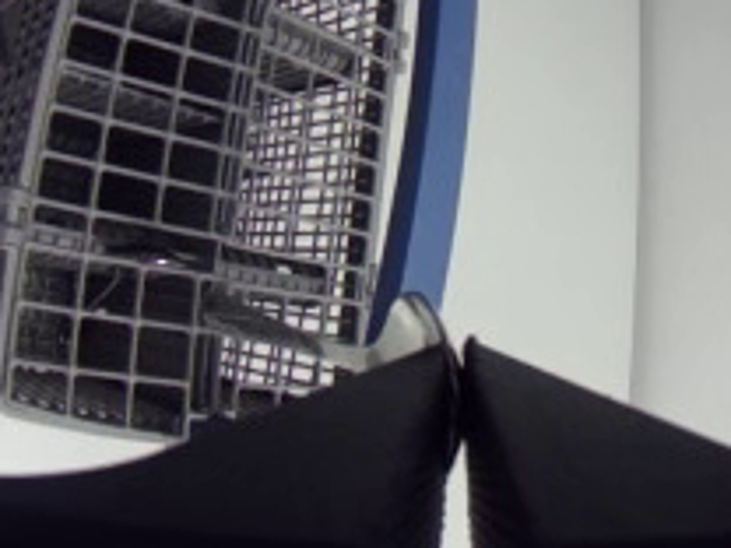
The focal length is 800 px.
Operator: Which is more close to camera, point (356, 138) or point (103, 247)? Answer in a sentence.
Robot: Weighing point (356, 138) against point (103, 247) for camera distance, the nearer is point (103, 247).
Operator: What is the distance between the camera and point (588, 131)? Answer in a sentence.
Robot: Seen from the camera, point (588, 131) lies at a depth of 66.4 cm.
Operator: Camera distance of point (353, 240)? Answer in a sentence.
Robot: From the viewpoint of this photo, point (353, 240) is 32.0 cm away.
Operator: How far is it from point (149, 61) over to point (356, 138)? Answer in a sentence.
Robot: The vector from point (149, 61) to point (356, 138) has a length of 9.5 cm.
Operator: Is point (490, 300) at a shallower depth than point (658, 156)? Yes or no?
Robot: yes
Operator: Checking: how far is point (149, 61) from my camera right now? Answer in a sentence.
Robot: In camera coordinates, point (149, 61) has a depth of 26.4 cm.
